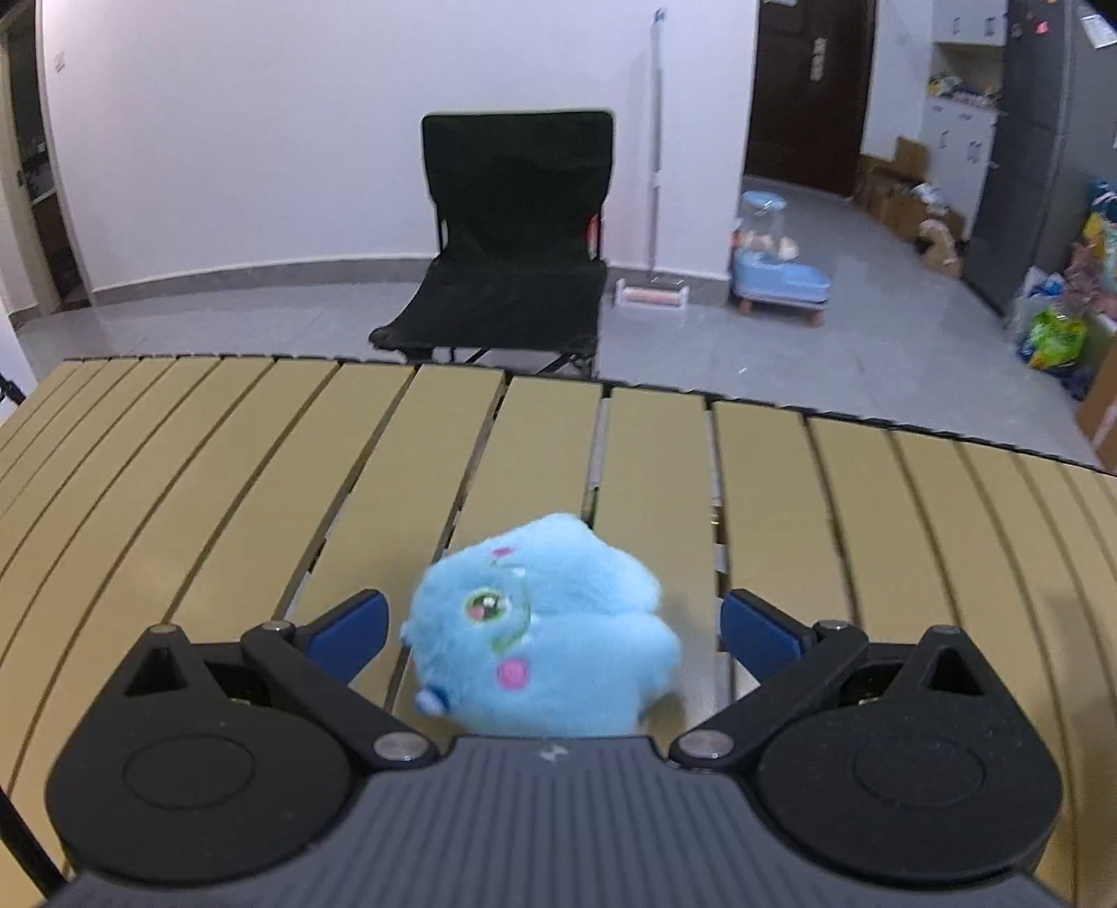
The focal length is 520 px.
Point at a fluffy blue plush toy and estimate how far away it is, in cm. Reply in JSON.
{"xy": [542, 629], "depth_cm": 14.9}
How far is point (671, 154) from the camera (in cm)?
117.9
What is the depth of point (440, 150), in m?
0.84
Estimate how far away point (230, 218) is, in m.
1.46
